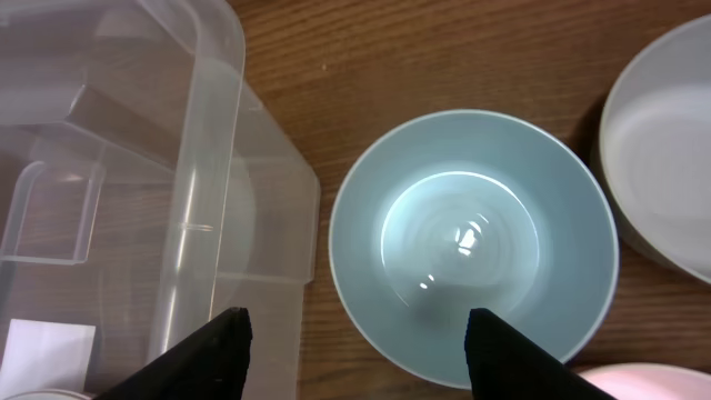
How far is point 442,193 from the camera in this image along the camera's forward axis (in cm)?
20.6

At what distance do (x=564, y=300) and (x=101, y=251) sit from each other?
292 mm

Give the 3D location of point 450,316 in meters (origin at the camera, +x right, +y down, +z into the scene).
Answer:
(0.053, 0.064, 0.194)

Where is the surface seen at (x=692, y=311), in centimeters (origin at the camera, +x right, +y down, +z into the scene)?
(16.2, 5.4, 17.0)

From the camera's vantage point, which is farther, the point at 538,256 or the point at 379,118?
the point at 379,118

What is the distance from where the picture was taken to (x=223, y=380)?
3.14 inches

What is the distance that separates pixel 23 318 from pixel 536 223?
352 mm

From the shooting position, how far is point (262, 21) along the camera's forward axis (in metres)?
0.263

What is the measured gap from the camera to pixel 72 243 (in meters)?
0.263

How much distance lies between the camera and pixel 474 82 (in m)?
0.217

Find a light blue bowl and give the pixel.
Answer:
(472, 245)

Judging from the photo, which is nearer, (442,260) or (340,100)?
(442,260)

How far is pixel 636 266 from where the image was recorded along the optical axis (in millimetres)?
179

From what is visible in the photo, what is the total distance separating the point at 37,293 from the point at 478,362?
317 millimetres

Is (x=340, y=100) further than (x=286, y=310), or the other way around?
(x=340, y=100)

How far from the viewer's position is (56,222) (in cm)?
27.1

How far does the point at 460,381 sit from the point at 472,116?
0.117 m

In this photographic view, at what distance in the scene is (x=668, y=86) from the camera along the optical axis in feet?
0.615
